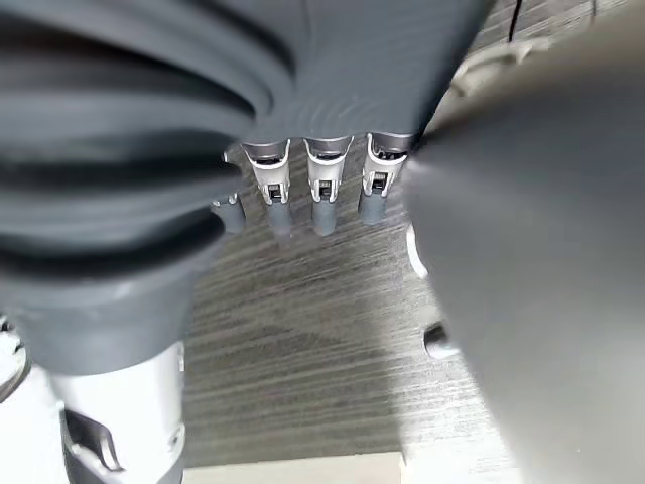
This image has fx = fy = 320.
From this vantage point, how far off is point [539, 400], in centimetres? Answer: Approximately 8.4 centimetres.
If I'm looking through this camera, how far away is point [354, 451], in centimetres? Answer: Looks like 76.5 centimetres.
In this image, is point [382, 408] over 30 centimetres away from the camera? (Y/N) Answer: Y.
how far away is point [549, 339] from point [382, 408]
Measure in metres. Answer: ~0.711 metres
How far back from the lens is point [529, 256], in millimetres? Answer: Its depth is about 83 millimetres.
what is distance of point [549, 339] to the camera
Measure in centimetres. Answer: Looks like 7.9 centimetres.
